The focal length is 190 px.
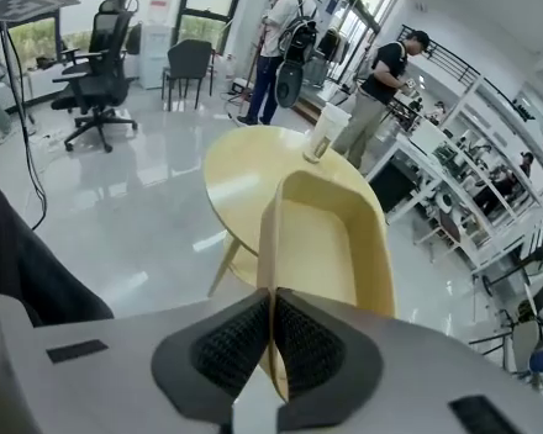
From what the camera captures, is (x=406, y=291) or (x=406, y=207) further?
(x=406, y=207)

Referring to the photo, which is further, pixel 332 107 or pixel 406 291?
pixel 406 291

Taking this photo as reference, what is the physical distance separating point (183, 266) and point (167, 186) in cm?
58.7

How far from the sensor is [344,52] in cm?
348.2

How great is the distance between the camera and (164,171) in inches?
48.91

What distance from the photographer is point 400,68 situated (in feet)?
3.79

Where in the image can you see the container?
(335,236)

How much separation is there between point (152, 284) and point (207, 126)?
1.58 m

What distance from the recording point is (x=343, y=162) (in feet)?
2.25

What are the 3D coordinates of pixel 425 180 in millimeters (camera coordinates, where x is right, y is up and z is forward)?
(2227, 476, 2203)

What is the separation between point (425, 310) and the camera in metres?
1.31

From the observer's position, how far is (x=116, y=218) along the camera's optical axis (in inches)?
36.68

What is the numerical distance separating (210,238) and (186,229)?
0.493 ft

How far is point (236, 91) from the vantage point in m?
2.53

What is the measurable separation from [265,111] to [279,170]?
1.74 meters

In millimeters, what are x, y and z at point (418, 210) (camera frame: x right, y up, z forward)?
(2189, 53, 2343)

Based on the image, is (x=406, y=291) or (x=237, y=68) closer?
(x=406, y=291)

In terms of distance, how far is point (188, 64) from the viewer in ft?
4.39
